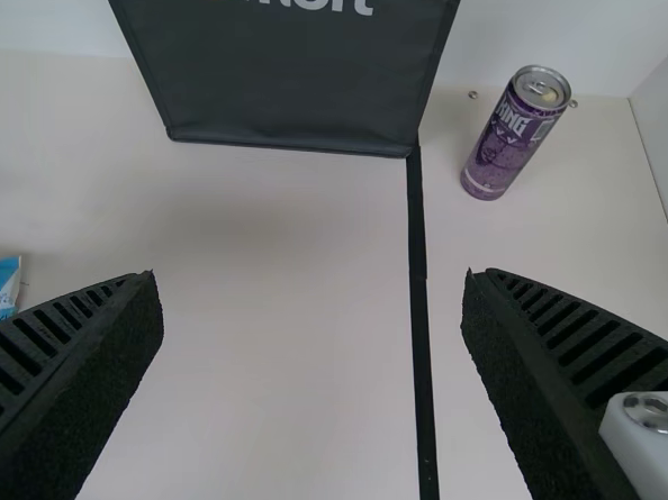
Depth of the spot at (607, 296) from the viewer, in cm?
47.4 centimetres
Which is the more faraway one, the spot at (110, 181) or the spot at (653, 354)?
the spot at (110, 181)
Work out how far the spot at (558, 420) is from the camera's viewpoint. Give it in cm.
6.6 centimetres
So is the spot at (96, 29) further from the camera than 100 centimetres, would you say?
no
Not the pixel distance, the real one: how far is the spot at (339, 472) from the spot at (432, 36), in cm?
40.1 centimetres
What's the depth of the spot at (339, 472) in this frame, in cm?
38.7 centimetres
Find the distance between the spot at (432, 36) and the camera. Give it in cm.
40.0 centimetres
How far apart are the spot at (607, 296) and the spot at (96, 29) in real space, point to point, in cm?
68.7 centimetres
